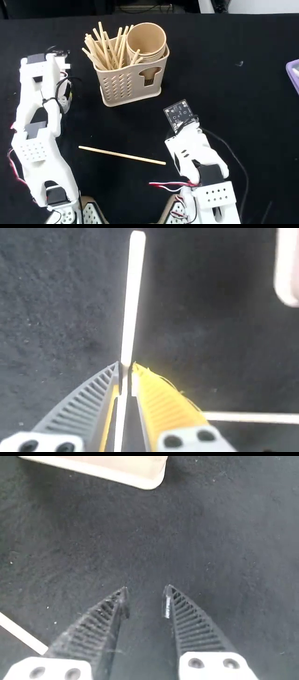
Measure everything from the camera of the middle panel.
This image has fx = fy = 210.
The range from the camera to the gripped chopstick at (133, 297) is 5 inches.
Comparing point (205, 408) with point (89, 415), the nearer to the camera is point (89, 415).
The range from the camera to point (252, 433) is 8 inches.
